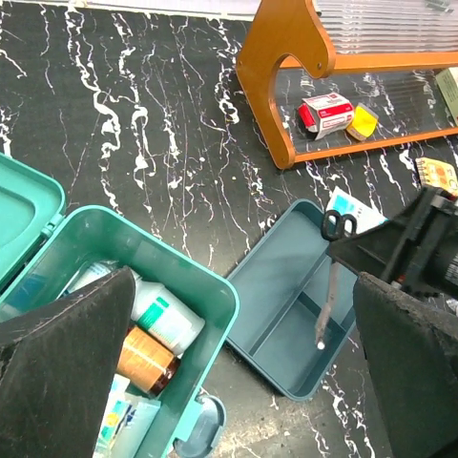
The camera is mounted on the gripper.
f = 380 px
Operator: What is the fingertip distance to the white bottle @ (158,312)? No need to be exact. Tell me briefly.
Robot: 9 inches away.
